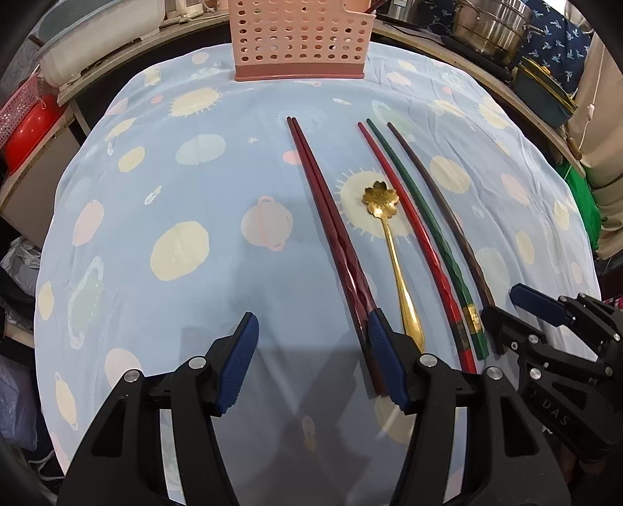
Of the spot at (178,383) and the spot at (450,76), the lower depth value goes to the spot at (178,383).
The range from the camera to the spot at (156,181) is 6.6 inches.
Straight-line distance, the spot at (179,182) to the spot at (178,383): 6.3 inches.
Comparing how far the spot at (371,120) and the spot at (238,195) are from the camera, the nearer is the spot at (238,195).
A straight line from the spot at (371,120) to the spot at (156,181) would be 8.6 inches long.
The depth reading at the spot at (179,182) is 6.6 inches.
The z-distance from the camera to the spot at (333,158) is 7.4 inches.
